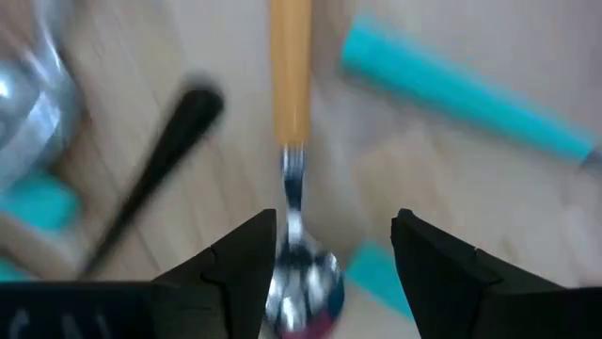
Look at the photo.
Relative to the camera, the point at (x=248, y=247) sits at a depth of 7.4 cm.
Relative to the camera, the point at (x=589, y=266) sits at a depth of 13.8 cm.
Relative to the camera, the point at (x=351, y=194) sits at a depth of 13.4 cm.
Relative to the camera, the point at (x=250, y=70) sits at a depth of 12.9 cm.
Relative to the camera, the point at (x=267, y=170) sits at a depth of 13.3 cm.
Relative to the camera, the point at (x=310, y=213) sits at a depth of 13.5 cm.
